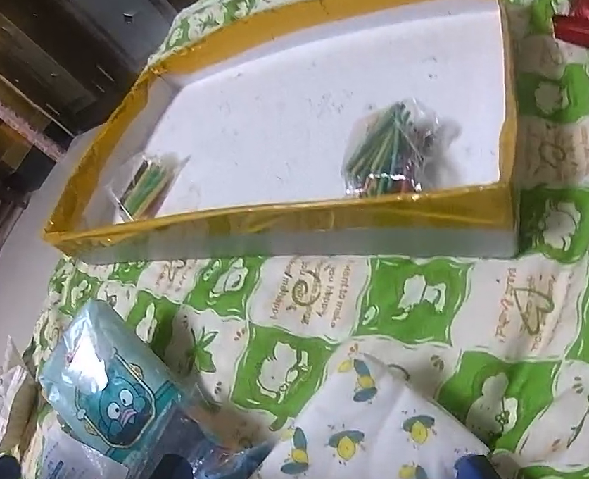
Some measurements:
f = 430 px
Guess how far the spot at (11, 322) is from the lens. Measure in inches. 64.7
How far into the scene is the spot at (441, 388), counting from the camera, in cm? 13.1
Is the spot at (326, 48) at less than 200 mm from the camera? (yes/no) No.
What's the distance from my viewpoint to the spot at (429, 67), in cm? 22.6
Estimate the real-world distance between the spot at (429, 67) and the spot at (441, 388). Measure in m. 0.179
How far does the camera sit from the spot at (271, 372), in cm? 17.6
